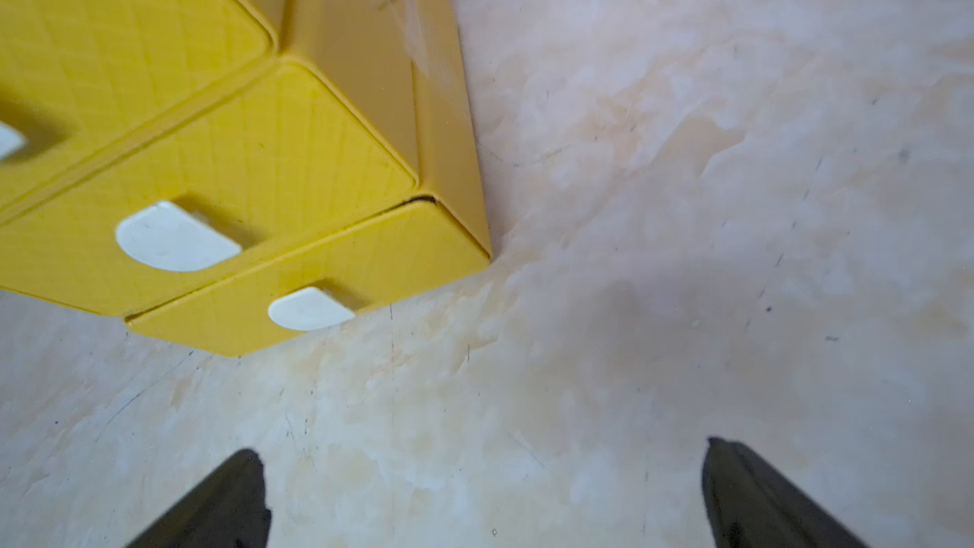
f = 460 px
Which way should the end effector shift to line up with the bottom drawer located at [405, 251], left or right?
left
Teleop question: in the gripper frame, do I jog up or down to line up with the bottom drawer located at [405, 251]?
down
